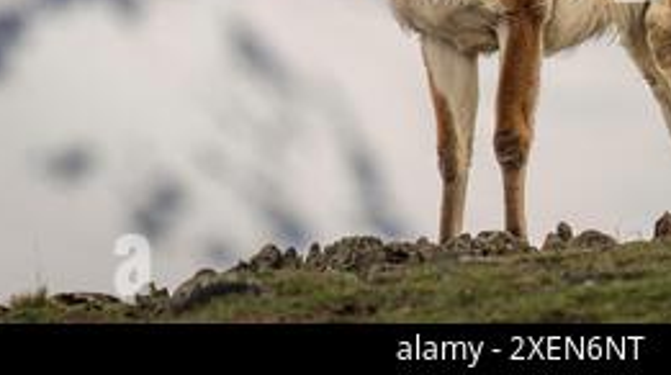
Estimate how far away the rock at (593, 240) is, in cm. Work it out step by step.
Endpoints: (571, 240), (617, 241)
Physical span ≈ 33.8 cm
Span in pixels = √((617 - 571)² + (241 - 240)²) = 46 px
Focal length ≈ 2750 px
Distance = focal length × physical span / span in pixels = 2750 × 33.8 / 46 = 2020.7 cm
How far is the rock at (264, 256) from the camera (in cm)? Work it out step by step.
Endpoints: (247, 261), (286, 254)
Physical span ≈ 28.6 cm
Span in pixels = √((286 - 247)² + (261 - 254)²) = 40 px
Distance = focal length × physical span / span in pixels = 2750 × 28.6 / 40 = 1966.2 cm
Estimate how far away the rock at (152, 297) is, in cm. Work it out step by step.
Endpoints: (134, 296), (170, 296)
Physical span ≈ 24.3 cm
Span in pixels = 170 - 134 = 36 px
Distance = focal length × physical span / span in pixels = 2750 × 24.3 / 36 = 1856.2 cm
